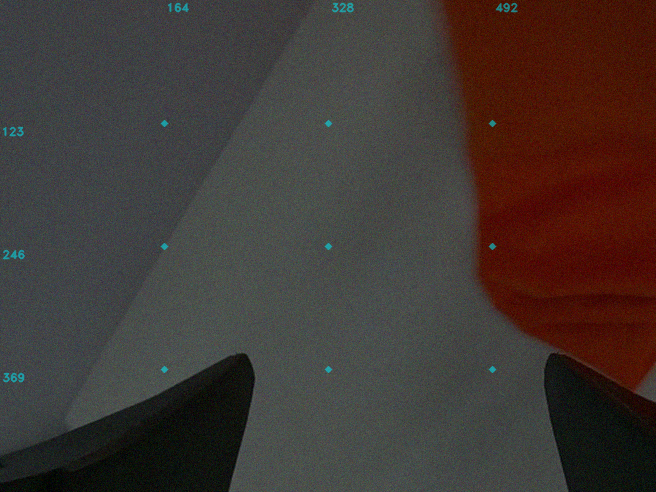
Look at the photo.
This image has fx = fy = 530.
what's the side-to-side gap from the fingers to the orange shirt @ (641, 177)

14.5 centimeters to the right

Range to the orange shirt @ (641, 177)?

31.4 centimeters

